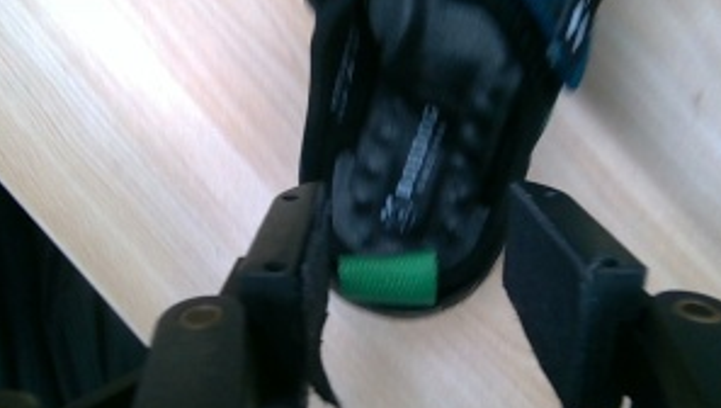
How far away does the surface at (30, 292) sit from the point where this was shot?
~26.2 centimeters.
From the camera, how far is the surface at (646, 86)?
~18.2 centimeters.
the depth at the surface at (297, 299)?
~7.1 centimeters.
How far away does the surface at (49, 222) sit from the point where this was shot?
~21.3 centimeters.
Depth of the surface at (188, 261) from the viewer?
~20.9 centimeters.
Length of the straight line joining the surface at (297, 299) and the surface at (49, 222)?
~18.2 centimeters.
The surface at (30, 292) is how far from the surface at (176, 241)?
~10.8 centimeters.
